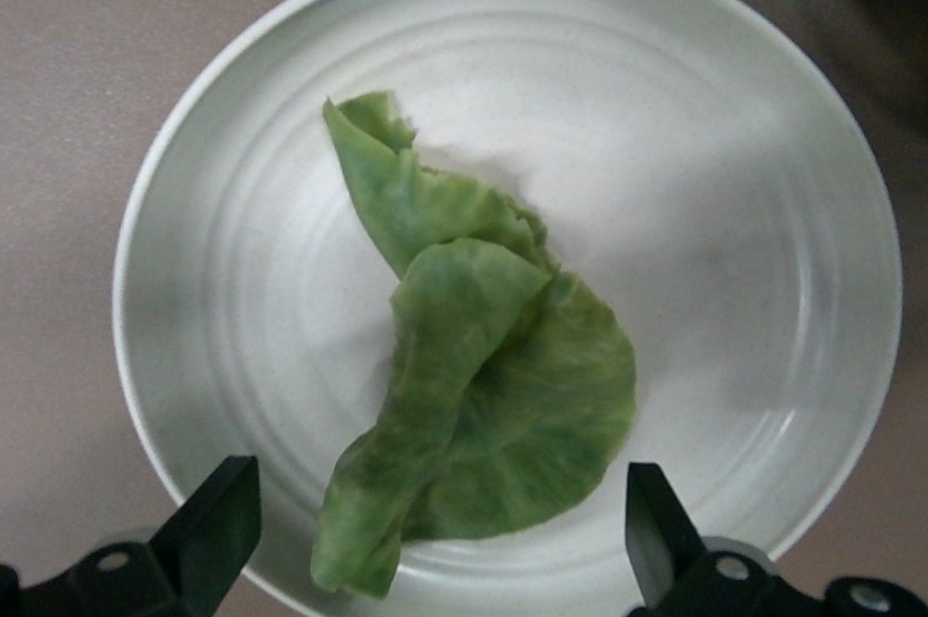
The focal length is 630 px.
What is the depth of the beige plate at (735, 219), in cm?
15.4
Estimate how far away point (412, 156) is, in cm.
15.4
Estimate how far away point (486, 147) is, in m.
0.16
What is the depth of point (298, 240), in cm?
16.8
